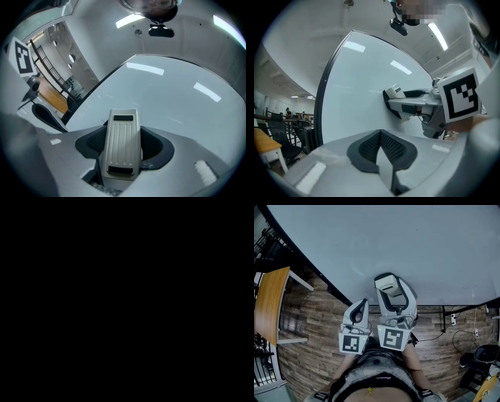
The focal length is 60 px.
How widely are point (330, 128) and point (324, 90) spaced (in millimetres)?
89

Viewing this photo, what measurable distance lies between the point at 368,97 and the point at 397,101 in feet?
0.25

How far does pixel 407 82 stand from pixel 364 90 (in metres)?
0.22

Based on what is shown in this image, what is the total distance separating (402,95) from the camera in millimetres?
161

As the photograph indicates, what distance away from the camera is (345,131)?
0.357 feet

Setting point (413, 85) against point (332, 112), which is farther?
point (413, 85)

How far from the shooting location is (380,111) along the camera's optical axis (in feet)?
0.52

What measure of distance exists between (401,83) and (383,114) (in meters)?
0.16

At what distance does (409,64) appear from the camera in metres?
0.36

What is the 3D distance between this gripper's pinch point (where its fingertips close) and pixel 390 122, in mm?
61

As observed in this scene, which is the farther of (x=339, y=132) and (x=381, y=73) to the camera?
(x=381, y=73)

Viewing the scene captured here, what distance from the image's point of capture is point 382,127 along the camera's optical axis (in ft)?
0.48

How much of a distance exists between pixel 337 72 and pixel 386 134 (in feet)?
0.61

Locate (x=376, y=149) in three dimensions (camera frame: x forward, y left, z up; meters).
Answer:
(0.085, 0.001, -0.089)

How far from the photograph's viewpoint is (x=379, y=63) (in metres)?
0.21

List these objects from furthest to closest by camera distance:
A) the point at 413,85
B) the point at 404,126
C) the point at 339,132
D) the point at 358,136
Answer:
the point at 413,85 → the point at 404,126 → the point at 339,132 → the point at 358,136

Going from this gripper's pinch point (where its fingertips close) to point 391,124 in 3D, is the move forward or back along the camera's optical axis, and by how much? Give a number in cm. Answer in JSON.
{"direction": "forward", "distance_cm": 5.0}

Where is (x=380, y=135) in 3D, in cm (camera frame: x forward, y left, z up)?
(9.6, -0.6, -6.7)

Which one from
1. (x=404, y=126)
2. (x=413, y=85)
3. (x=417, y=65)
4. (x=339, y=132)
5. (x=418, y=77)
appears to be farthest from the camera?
(x=417, y=65)

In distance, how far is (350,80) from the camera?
0.15 metres

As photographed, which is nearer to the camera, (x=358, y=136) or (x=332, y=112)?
(x=358, y=136)

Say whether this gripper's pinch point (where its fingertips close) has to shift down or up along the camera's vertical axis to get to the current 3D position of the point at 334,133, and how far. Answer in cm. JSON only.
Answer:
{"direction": "down", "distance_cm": 2.1}

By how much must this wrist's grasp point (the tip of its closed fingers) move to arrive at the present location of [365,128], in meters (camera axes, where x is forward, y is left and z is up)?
(0.019, 0.037, -0.017)

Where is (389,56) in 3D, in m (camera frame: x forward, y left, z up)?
(0.269, -0.064, 0.230)

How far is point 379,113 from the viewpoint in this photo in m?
0.15

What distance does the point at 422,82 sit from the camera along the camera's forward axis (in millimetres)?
370
